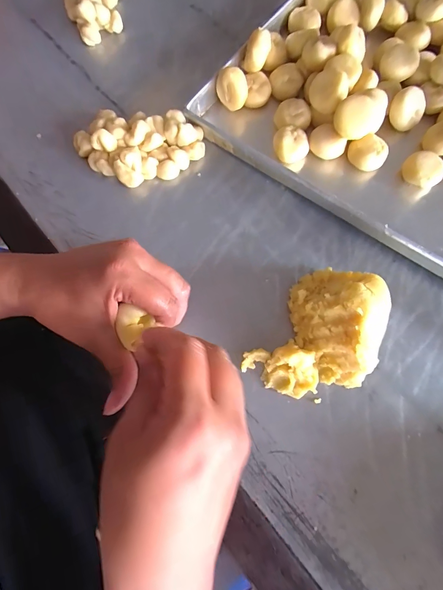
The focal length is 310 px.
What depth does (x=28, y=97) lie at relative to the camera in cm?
37.8

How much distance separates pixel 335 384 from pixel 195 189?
24.3 centimetres

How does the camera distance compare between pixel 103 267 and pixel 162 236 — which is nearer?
pixel 103 267

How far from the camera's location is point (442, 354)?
0.281 metres

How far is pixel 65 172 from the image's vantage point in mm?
338

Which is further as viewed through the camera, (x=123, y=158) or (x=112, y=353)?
(x=123, y=158)

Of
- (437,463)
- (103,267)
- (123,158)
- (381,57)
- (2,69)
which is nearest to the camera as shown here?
(103,267)

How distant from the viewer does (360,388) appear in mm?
271

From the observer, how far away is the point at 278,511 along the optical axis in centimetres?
24.3

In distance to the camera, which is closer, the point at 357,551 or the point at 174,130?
the point at 357,551

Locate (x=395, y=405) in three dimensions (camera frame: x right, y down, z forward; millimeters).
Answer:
(153, 96, 267)

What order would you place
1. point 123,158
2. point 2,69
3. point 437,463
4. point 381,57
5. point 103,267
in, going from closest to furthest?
point 103,267
point 437,463
point 123,158
point 381,57
point 2,69

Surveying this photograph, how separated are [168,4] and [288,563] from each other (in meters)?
0.634

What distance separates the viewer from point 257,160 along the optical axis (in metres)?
0.322

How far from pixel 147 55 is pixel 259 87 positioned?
0.529 feet

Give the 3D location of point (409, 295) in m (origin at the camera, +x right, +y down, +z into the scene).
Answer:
(0.183, 0.000, 0.298)

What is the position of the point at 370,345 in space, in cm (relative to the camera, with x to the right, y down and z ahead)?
(11.7, 4.0, 24.0)

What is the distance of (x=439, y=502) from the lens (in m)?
0.246

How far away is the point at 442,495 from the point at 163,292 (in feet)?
0.911

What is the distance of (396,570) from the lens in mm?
231

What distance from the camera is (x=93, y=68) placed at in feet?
1.264

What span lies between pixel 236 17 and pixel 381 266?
38.6 cm

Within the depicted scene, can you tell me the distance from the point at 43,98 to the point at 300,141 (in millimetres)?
318
